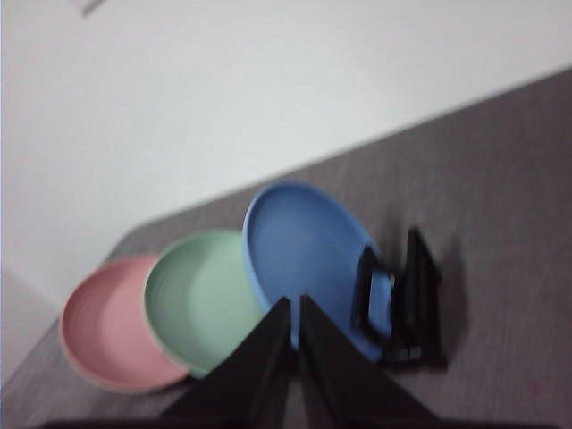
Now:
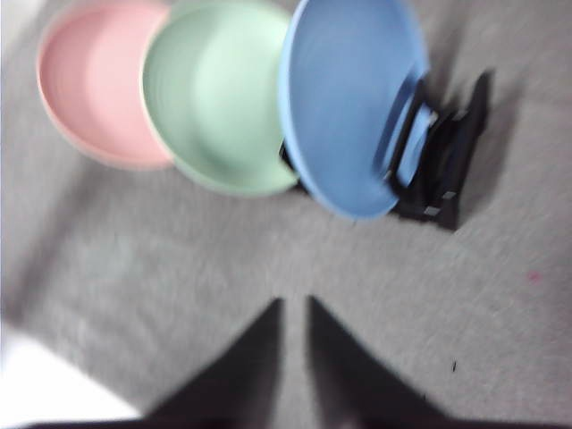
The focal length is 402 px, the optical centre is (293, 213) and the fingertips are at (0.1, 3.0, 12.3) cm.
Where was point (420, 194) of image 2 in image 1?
[398, 336]
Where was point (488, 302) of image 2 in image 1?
out of view
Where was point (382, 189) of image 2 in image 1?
[363, 341]
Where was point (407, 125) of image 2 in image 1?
[364, 280]
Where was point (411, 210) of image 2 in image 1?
[398, 357]
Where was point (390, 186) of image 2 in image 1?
[368, 336]
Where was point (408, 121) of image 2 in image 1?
[365, 276]
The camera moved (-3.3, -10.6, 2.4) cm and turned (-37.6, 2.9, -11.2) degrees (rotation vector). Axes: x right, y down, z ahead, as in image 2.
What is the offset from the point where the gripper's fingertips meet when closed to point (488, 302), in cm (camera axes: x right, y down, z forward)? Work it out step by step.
In image 1: out of view, so can't triangulate
Estimated depth: about 33.5 cm
Right of the camera: about 16.1 cm
Down from the camera: about 7.4 cm
Offset = (right, down, depth) - fingertips = (16.1, 7.4, 33.5) - (0.1, 3.0, 12.3) = (16.0, 4.4, 21.2) cm
Is that point where the fingertips would close? no
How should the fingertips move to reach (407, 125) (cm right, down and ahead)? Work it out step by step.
In image 1: (364, 280)
Lens distortion: small
With the camera's turn undone = (364, 280) rotated by (37.6, -2.9, 11.2) degrees = (362, 13)
Disparity in y = 13 - 125 = -112 px
Pixels from centre = 13 - 213 = -200 px
Depth = (focal length * move down - pixels from centre * move ahead) / disparity = (402 * (-10.6) - (-200) * 2.4) / (-112) = (-4261.2 - (-480)) / (-112) = -3781.2 / (-112) = 33.8 cm
Right of the camera = (x - centre x) * depth / focal length = (407 - 293) * 33.8 / 402 = 9.6 cm
Down from the camera = (y - centre y) * depth / focal length = (125 - 213) * 33.8 / 402 = -7.4 cm
Offset = (right, down, depth) - fingertips = (9.6, -7.4, 33.8) - (0.1, 3.0, 12.3) = (9.5, -10.4, 21.5) cm
Is that point where the fingertips would close? no
